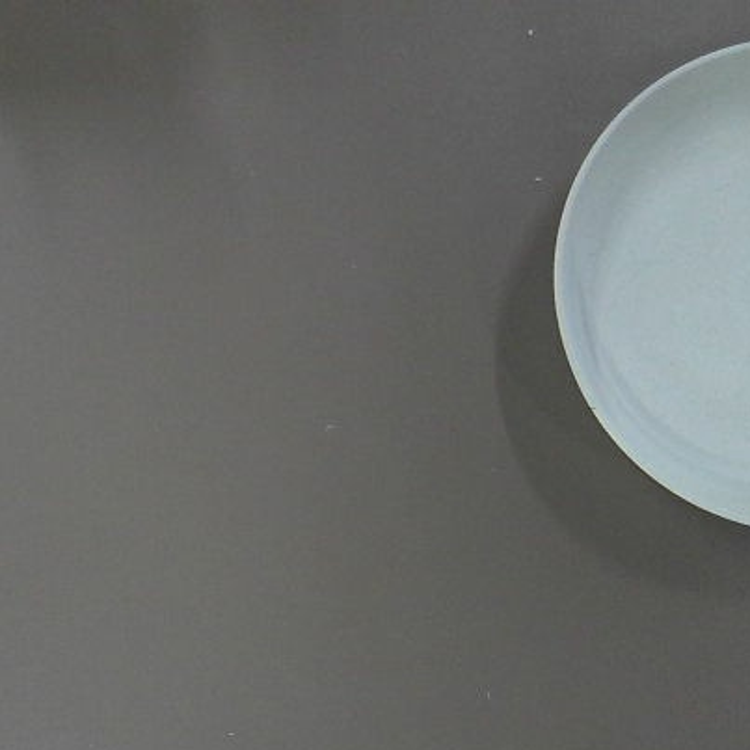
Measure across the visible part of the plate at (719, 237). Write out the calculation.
Physical span ≈ 18.8 cm
Edges: (716, 53), (716, 512)
Apparent span = 512 - 53 = 459 px
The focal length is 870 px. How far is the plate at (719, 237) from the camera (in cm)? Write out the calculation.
Depth = focal length * physical span / apparent span = 870 * 18.8 / 459 = 35.6 cm
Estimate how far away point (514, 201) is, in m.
0.377
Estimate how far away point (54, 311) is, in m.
0.383
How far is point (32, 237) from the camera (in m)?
0.384
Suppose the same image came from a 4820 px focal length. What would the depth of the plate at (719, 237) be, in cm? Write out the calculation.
Depth = focal length * physical span / apparent span = 4820 * 18.8 / 459 = 197.4 cm
